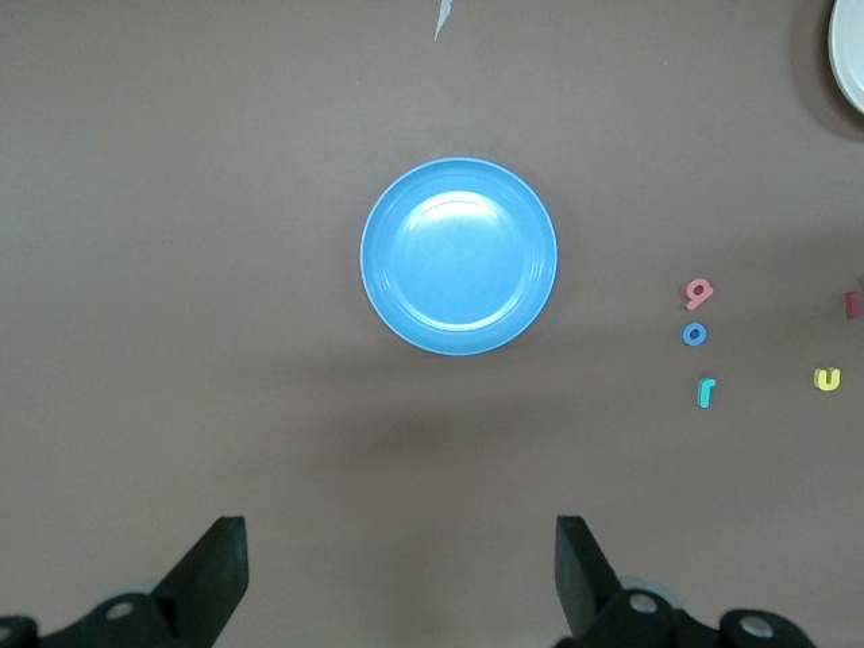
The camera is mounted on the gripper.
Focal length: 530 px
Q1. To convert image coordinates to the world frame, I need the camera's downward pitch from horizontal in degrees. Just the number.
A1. 81

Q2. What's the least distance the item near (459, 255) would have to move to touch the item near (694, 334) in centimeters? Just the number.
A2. 15.8

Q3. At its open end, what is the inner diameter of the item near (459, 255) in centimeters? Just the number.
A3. 18.7

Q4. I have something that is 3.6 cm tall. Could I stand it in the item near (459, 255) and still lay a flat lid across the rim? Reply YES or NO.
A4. NO.

